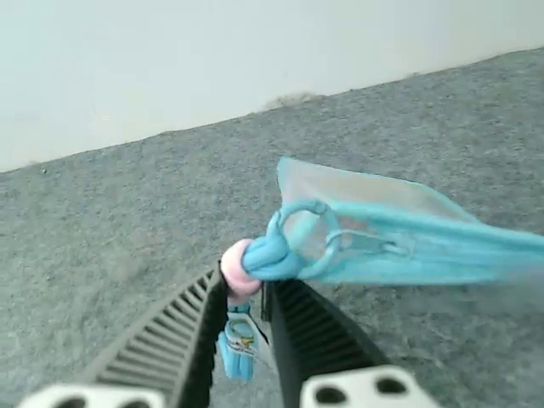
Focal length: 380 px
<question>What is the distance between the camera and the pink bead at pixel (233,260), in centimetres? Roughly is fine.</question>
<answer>12 cm</answer>
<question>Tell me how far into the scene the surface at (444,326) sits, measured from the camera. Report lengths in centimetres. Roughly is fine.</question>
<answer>21 cm</answer>
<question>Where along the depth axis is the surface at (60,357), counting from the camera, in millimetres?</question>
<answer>243 mm</answer>
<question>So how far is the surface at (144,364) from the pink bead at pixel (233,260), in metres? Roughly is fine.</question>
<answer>0.04 m</answer>
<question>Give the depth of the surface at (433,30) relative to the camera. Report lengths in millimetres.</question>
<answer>380 mm</answer>
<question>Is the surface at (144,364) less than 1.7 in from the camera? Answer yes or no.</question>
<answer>no</answer>
